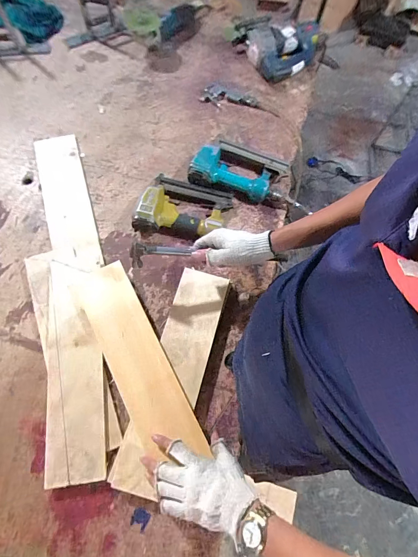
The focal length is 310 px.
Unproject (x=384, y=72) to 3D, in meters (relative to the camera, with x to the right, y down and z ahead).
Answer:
(0.969, -1.137, 1.723)

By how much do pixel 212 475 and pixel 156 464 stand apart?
0.317ft

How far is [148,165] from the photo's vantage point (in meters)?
0.762

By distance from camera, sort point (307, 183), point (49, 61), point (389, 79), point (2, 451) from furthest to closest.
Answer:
1. point (389, 79)
2. point (307, 183)
3. point (49, 61)
4. point (2, 451)

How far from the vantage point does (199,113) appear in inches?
32.25

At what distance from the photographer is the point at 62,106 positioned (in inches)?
32.76

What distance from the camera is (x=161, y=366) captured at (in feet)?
1.849

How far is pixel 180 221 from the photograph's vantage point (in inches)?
26.47

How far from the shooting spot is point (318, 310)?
0.340 meters

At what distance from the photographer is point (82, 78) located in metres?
0.874

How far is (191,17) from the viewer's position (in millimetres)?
860

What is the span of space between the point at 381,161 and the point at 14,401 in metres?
1.843

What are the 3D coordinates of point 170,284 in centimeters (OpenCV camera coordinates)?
(-8.2, 1.2, 67.0)

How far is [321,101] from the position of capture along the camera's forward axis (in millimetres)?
1645

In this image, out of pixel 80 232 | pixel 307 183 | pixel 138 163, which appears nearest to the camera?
pixel 80 232

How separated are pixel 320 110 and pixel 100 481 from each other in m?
1.797

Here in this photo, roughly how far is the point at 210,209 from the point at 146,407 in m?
0.438

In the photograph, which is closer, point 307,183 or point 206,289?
point 206,289

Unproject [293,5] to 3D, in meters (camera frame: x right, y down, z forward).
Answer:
(0.449, -1.446, 1.653)

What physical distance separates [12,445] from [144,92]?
878mm

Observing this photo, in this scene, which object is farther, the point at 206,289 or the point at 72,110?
the point at 72,110

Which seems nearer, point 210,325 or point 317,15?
point 210,325

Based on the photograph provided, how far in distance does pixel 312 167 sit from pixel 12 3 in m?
1.301
